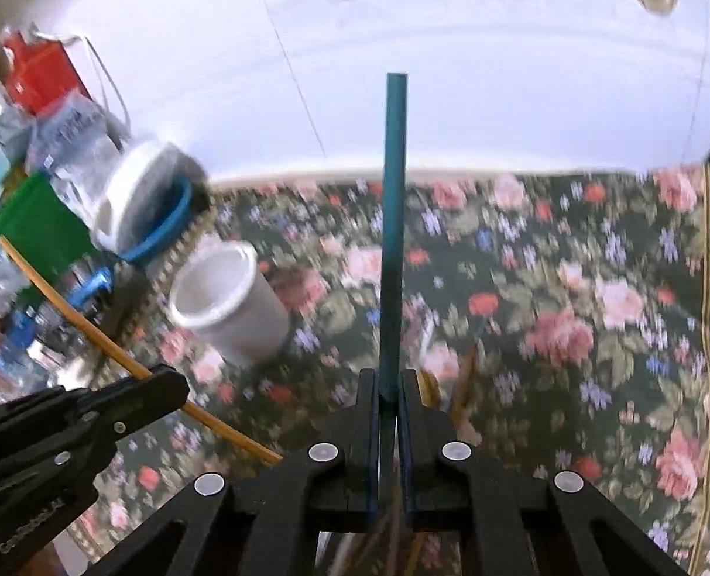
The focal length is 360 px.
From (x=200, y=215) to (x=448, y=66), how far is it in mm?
433

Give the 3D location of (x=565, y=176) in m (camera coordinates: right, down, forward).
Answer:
(0.216, -0.118, 0.317)

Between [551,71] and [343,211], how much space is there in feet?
0.98

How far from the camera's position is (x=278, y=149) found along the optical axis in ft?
1.54

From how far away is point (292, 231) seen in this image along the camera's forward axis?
0.46m

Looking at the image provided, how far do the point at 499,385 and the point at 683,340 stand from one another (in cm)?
18.9

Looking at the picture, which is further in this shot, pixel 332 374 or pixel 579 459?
pixel 332 374

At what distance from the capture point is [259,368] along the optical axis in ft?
1.13

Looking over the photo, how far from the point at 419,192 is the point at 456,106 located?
0.379 ft

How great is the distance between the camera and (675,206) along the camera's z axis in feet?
0.74

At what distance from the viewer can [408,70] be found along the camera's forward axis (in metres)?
0.32

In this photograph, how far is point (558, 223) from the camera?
1.105ft

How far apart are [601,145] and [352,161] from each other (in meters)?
0.30

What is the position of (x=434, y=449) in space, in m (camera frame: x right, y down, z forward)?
(0.018, 0.039, 0.079)

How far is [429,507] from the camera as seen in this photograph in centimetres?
6.3

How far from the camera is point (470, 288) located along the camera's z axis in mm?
332

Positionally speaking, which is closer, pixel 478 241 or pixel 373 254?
pixel 478 241

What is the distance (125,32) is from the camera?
34.2cm

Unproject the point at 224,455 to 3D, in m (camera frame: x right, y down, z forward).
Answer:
(-0.124, 0.155, 0.297)

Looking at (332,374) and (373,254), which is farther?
(373,254)

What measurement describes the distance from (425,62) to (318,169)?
8.26 inches
